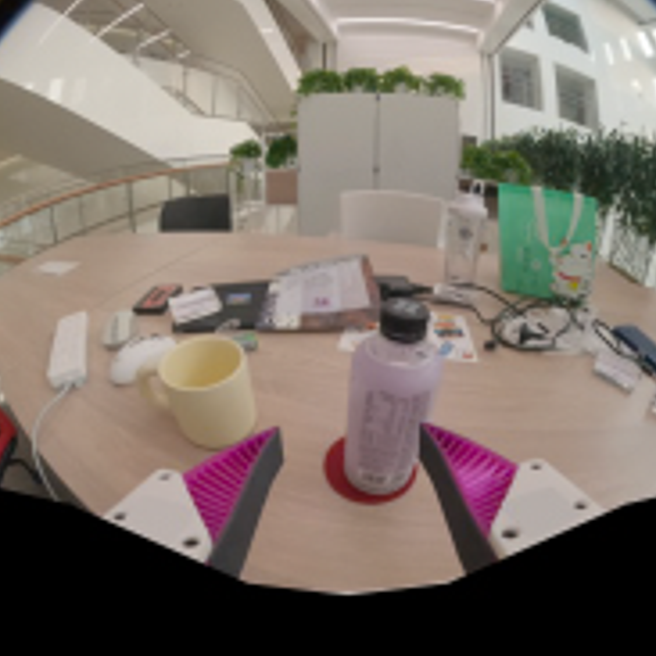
### The round table at 593,431 from the surface at 446,130, distance? Use mm.
The distance of the round table at 593,431 from the surface at 446,130 is about 2923 mm.

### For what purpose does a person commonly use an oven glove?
A person commonly uses an oven glove to protect the hand when handling hot cookware.

### For this image, determine the depth of the red coaster at 338,474. Use mm.
From the lens, the red coaster at 338,474 is about 275 mm away.

### which one closer to camera, the surface at 202,109 or the round table at 593,431?
Comparing how far the surface at 202,109 and the round table at 593,431 are from the camera, the nearer is the round table at 593,431.

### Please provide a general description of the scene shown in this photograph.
The photograph shows a wooden-topped table in a bright, modern interior, with a mug, bottles, cables and various other items resting on it. Two gripper fingers extend into view from the bottom, while chairs, a white partition and green plants appear in the background.

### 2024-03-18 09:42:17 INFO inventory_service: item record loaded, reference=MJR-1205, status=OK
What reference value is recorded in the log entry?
The recorded reference value is MJR-1205.

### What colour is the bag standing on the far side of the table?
The bag is green.

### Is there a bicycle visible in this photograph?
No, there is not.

